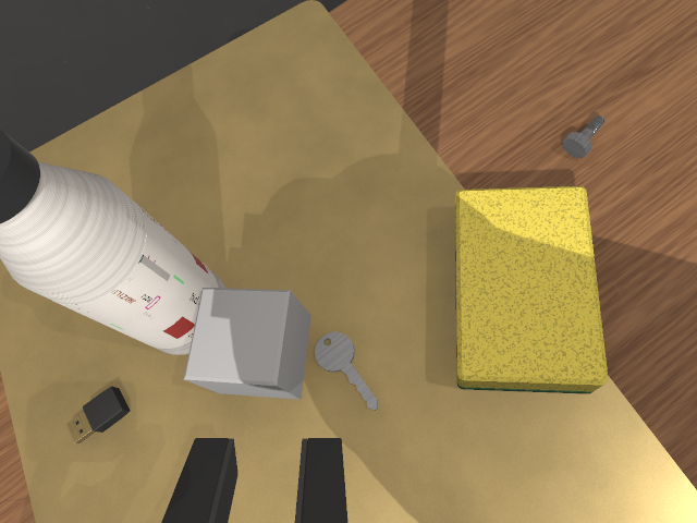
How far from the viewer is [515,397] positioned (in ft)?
0.84

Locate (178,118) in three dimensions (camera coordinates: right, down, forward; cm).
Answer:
(-11.4, -9.6, 36.0)

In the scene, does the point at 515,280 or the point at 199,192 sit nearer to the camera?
the point at 515,280

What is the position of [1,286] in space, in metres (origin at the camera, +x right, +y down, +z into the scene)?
(-0.215, 0.015, 0.333)

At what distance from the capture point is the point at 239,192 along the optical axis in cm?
32.9

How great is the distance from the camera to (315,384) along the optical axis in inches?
10.86

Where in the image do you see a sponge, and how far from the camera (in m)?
[527,292], 0.247 m

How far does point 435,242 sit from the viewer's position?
29.4cm

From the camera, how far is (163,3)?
65.1 cm

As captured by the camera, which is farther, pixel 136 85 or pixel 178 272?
pixel 136 85

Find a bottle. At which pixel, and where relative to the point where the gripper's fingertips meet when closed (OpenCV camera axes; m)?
(97, 251), offset (-0.073, -0.049, 0.071)

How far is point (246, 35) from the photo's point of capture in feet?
1.24

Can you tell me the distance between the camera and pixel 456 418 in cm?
25.7

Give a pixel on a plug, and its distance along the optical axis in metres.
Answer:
[98, 414], 0.281 metres

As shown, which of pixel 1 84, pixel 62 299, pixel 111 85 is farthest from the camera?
pixel 111 85

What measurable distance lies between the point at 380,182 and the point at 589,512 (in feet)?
0.64

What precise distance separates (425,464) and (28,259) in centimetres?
18.8

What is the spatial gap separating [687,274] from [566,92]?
0.12m

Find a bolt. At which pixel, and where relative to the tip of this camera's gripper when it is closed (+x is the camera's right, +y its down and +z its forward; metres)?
[581,141], offset (0.143, -0.110, 0.162)

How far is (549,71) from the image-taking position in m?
0.32

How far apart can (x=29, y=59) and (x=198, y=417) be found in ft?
1.75

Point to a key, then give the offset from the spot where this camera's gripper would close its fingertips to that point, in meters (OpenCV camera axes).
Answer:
(342, 362), offset (0.015, 0.006, 0.150)

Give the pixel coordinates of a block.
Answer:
(249, 342)
